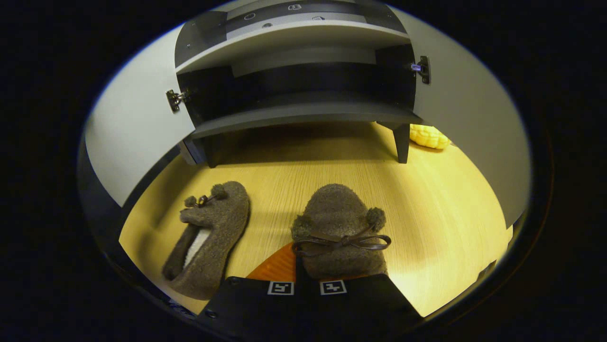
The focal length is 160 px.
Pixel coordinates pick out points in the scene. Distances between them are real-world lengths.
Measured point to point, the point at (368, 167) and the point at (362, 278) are 25 cm apart.
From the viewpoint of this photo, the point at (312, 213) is 14 cm away.
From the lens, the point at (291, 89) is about 45 cm away.
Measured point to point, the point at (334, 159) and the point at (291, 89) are 34 cm apart.
